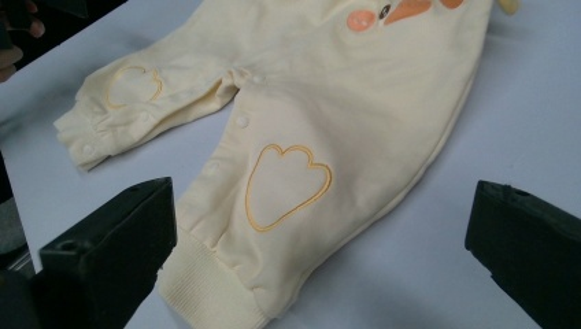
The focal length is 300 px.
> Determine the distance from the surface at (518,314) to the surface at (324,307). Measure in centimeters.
8.7 cm
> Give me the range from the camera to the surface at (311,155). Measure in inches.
7.0 in
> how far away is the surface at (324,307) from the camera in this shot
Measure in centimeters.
15.4 cm
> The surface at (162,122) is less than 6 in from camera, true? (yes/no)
no
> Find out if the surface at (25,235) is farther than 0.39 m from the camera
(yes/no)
no
